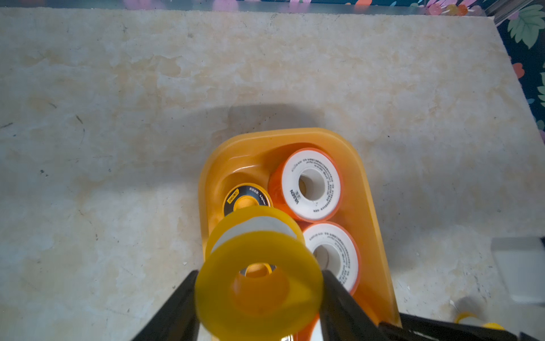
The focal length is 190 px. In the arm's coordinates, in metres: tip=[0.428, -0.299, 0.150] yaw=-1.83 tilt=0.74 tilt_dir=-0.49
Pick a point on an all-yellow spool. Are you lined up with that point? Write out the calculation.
All-yellow spool: pixel (218, 283)
Where the gripper would land if lowered vertically: (264, 279)
Error right in the image ≈ -0.023 m
Error up in the image ≈ 0.003 m
Image right, in the arm's axes = (cos(yaw), sin(yaw)) = (cos(-1.83), sin(-1.83)) = (-0.256, -0.967)
Image up, in the arm's axes = (-sin(yaw), cos(yaw)) = (0.967, -0.256)
Move = error right × image right + error up × image up = -0.023 × (-0.256, -0.967) + 0.003 × (0.967, -0.256) = (0.009, 0.021) m
New position = tip + move = (0.428, -0.299) + (0.009, 0.021) = (0.437, -0.278) m
Length of the move = √(0.009² + 0.021²) = 0.023 m
Lined up (within 0.02 m)? 0.023 ≥ 0.02, so no
